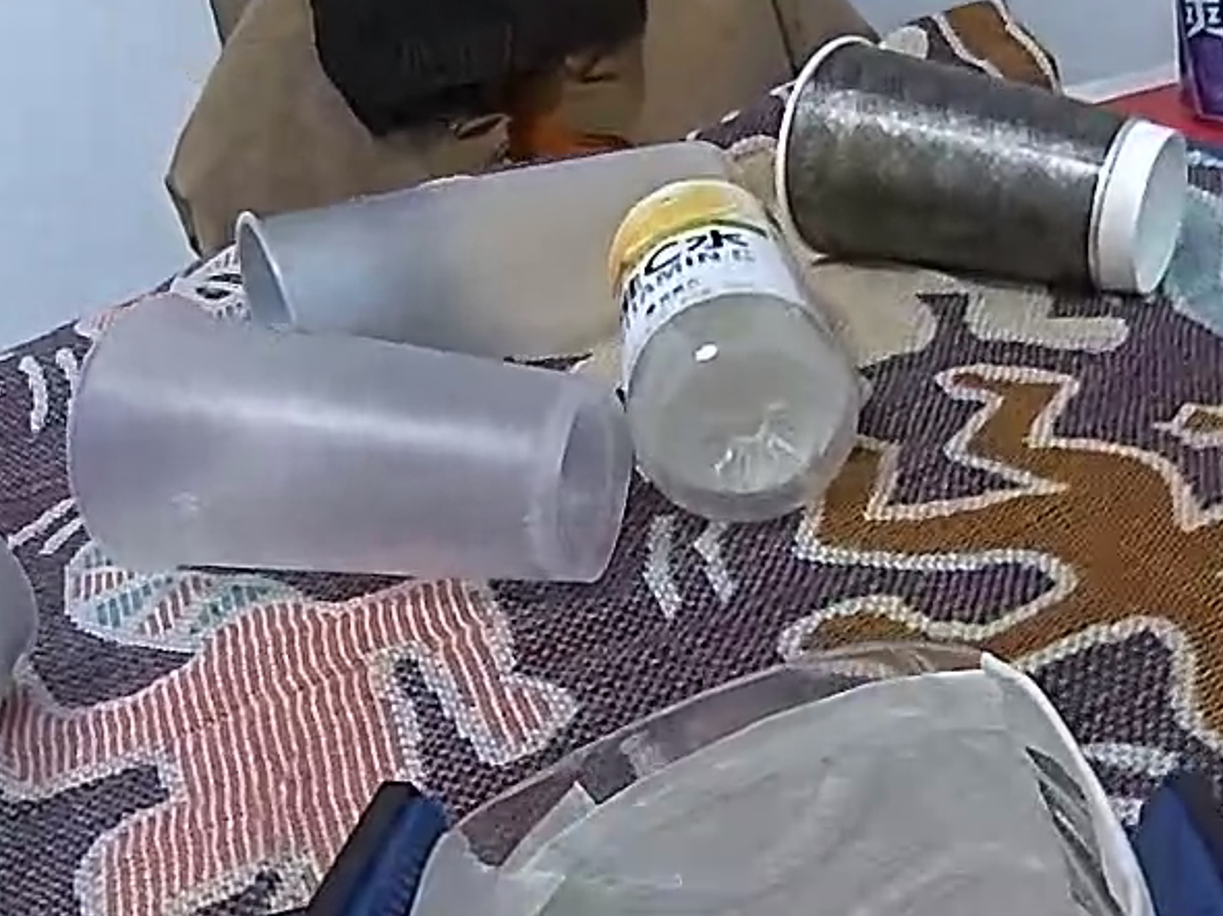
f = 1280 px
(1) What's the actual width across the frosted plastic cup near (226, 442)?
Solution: About 6.8 centimetres
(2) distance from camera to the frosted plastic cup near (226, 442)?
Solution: About 33.6 centimetres
